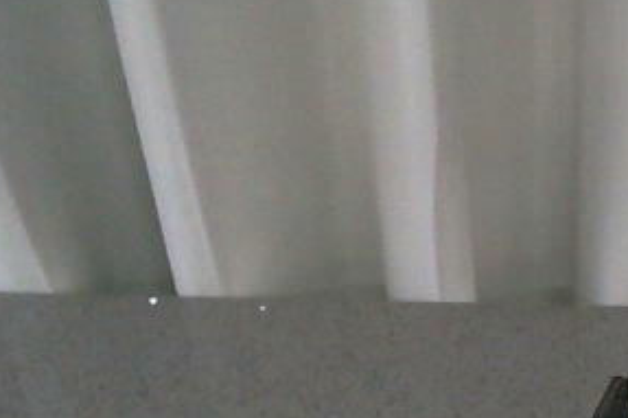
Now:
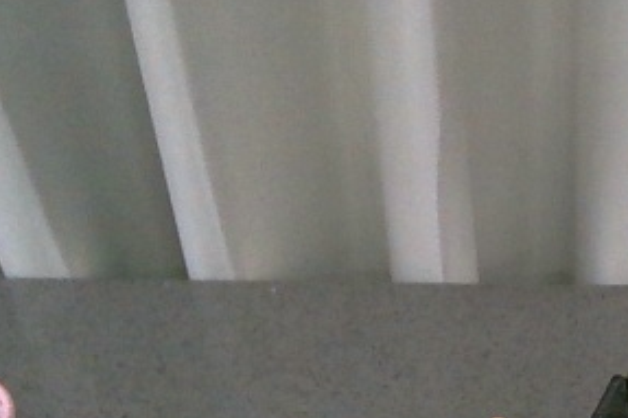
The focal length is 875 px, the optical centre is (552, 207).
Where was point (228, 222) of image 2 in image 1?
[216, 236]
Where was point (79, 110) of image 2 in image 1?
[62, 119]
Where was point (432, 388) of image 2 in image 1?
[426, 416]
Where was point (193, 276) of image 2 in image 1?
[180, 293]
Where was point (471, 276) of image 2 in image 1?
[469, 295]
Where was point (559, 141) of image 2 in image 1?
[561, 155]
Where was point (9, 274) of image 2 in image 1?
out of view
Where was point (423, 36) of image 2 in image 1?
[420, 47]
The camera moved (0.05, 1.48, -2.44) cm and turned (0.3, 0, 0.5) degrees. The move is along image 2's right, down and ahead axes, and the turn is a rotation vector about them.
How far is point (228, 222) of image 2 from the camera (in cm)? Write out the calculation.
Same point in image 1: (216, 236)
Lens distortion: small
With the camera's turn undone = (216, 236) rotated by (-0.3, 0, -0.5) degrees = (216, 244)
Shift in y = 244 - 222 = 22 px
Pixels from centre = 244 - 207 = 37 px
Depth = (focal length × move down - pixels from centre × move ahead) / shift = (875 × 1.48 - 37 × (-2.44)) / 22 = (1295 - (-90.28)) / 22 = 1385.28 / 22 = 63.0 cm
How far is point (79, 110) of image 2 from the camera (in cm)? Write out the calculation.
Same point in image 1: (62, 119)
Lens distortion: small
With the camera's turn undone = (62, 119) rotated by (-0.3, 0, -0.5) degrees = (62, 128)
Shift in y = 128 - 110 = 18 px
Pixels from centre = 128 - 207 = -79 px
Depth = (focal length × move down - pixels from centre × move ahead) / shift = (875 × 1.48 - (-79) × (-2.44)) / 18 = (1295 - 192.76) / 18 = 1102.24 / 18 = 61.2 cm
